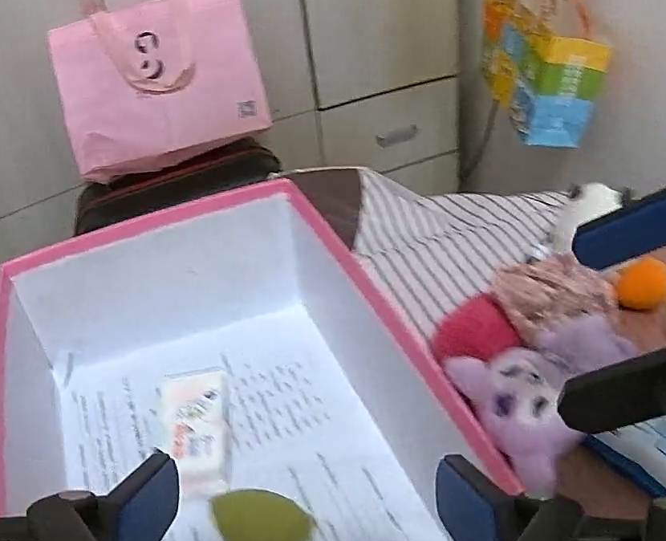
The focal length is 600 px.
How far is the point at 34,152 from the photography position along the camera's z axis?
950mm

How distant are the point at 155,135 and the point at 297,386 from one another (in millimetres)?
626

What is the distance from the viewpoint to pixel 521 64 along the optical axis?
0.90 metres

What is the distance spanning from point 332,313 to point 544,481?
0.557 ft

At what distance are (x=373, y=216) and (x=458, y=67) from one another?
2.618 ft

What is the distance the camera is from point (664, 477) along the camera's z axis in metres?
0.29

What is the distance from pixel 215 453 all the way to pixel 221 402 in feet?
0.13

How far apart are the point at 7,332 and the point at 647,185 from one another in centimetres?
88.4

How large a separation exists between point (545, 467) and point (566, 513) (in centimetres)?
24.2

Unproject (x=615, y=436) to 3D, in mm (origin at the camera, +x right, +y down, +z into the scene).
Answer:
(172, 96, 324)

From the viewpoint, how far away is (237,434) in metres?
0.37

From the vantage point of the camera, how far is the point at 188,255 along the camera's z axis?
1.324 ft

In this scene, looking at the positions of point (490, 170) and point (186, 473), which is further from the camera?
point (490, 170)

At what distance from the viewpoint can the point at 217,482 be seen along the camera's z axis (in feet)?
1.06

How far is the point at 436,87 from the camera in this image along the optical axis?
4.180 feet

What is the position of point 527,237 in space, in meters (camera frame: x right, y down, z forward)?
(0.175, -0.032, 0.519)

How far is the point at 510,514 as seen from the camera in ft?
0.33

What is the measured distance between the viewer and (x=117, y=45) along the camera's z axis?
2.804ft

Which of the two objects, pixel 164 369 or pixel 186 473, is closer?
pixel 186 473

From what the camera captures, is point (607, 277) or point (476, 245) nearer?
point (607, 277)

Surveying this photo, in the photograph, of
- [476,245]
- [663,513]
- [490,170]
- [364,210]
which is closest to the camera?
[663,513]

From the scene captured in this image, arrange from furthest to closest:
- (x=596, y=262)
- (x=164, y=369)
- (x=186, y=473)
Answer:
(x=164, y=369) → (x=186, y=473) → (x=596, y=262)

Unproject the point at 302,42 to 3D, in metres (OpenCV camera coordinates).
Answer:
(-0.054, -0.435, 1.080)
